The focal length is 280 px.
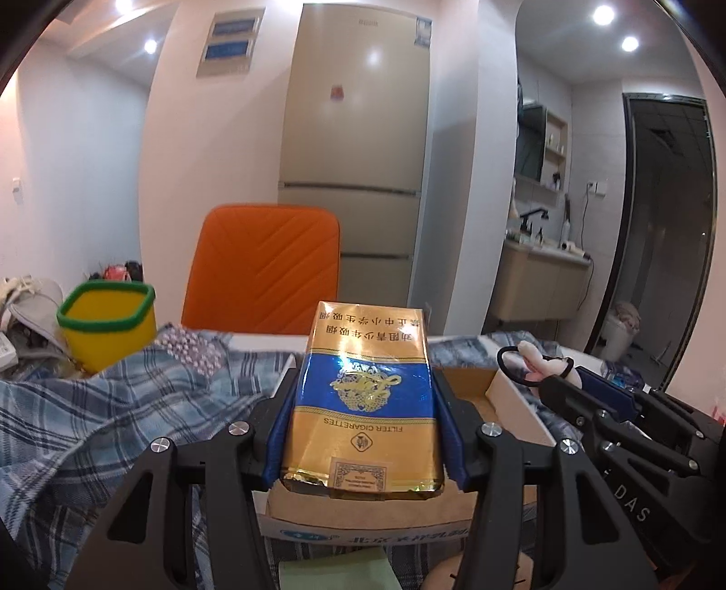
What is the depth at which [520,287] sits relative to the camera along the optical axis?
4.182 feet

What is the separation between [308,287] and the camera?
1.770ft

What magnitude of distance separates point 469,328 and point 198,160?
1675mm

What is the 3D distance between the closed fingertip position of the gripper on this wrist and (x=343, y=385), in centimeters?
3.4

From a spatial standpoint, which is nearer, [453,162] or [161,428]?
[161,428]

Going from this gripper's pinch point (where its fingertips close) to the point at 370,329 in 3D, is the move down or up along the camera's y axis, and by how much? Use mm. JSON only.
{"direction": "up", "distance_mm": 24}

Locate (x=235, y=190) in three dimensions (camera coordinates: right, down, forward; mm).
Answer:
(-658, -586, 1268)

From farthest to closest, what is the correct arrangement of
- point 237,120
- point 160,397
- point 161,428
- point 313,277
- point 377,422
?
point 237,120 > point 313,277 > point 160,397 > point 161,428 > point 377,422

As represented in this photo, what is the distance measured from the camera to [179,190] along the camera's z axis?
3.897 feet

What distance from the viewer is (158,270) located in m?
1.33

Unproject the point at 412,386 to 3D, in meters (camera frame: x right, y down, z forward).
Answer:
(0.019, 0.031, 0.099)

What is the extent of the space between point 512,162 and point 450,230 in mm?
465

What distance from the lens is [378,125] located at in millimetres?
834

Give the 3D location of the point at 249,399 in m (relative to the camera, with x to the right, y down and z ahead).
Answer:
(-0.112, 0.096, 0.251)

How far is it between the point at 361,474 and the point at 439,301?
1340 mm

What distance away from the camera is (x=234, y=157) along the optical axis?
119.5 centimetres

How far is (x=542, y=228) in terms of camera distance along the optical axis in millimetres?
1652

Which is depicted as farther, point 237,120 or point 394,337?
point 237,120

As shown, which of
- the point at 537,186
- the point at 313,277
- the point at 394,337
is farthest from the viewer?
the point at 537,186

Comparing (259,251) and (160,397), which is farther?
(259,251)

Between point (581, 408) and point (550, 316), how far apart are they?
1705mm

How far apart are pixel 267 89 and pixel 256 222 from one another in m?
1.11

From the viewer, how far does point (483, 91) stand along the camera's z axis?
0.88 meters

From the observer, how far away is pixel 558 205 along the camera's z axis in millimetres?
1614

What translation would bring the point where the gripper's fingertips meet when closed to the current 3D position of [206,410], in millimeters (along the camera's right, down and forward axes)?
(-148, 68, 92)

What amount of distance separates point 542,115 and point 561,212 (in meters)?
0.74

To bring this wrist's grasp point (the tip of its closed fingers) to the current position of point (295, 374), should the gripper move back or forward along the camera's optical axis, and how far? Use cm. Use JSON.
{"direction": "back", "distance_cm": 2.4}
